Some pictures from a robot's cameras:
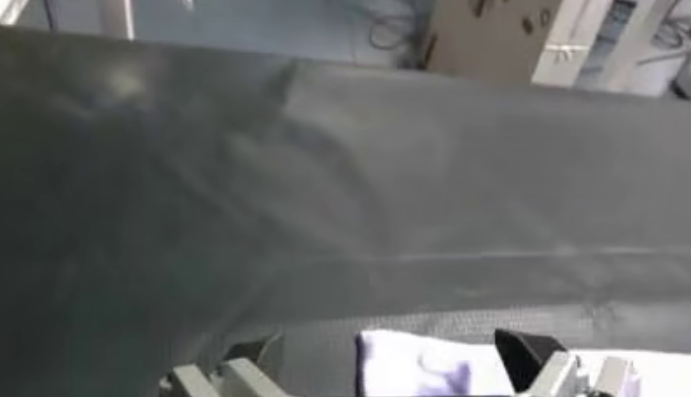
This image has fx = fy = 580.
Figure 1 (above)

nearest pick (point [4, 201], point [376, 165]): point [4, 201]
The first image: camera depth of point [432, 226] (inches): 13.0
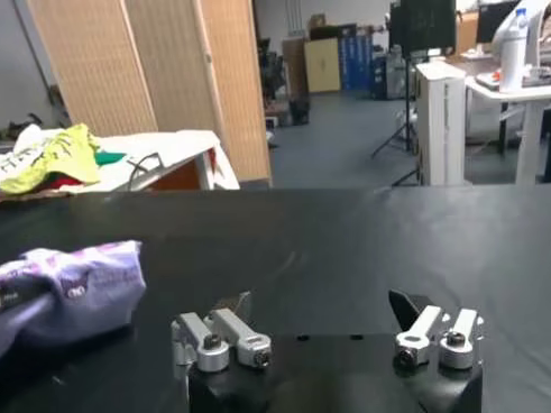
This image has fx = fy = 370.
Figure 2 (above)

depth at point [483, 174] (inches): 103.1
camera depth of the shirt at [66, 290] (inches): 12.8
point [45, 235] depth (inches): 26.6
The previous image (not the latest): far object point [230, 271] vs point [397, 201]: point [397, 201]
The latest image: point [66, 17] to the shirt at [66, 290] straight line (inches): 98.6
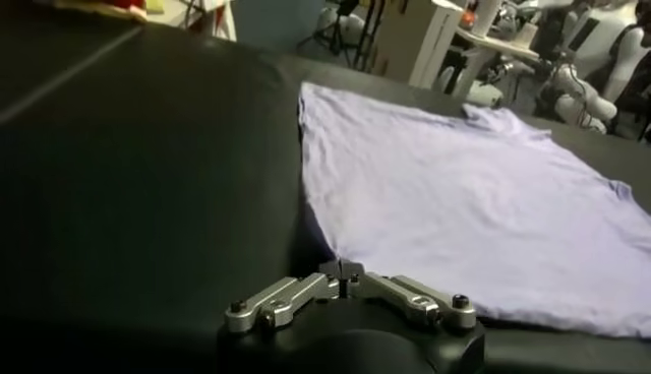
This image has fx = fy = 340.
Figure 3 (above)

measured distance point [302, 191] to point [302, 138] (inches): 3.4
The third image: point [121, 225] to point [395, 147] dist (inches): 11.2
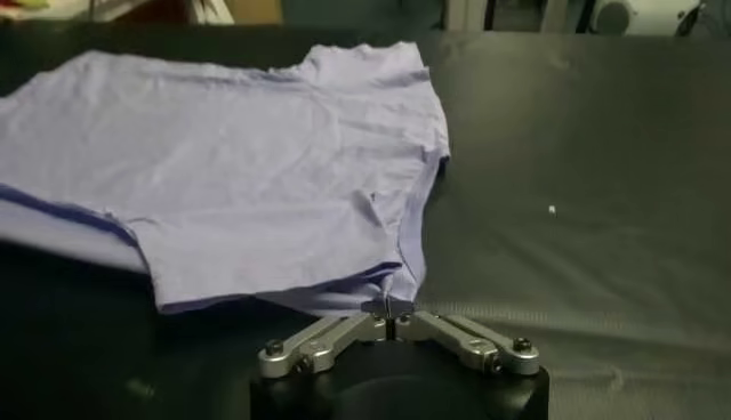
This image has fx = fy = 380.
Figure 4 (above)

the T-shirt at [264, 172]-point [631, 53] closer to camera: T-shirt at [264, 172]
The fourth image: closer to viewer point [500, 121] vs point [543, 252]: point [543, 252]
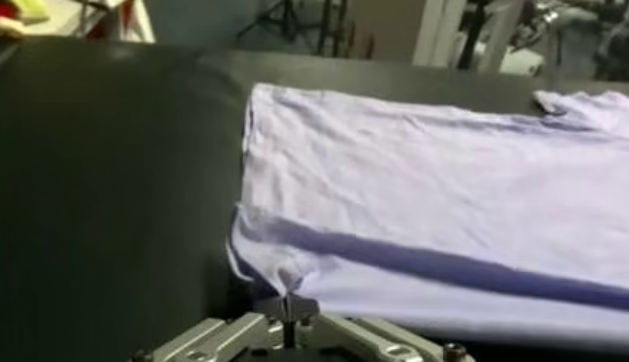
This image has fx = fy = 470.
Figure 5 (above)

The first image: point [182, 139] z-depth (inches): 13.5
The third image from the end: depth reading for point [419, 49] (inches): 53.0
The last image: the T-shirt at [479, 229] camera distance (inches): 13.1
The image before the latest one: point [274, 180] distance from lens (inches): 12.3
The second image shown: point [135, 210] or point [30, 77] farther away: point [30, 77]
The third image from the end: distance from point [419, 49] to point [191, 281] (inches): 54.2
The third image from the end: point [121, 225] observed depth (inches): 8.8
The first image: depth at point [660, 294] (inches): 12.9
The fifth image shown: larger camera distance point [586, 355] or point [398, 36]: point [398, 36]
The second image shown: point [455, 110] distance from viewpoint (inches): 46.3
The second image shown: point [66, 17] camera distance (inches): 89.5
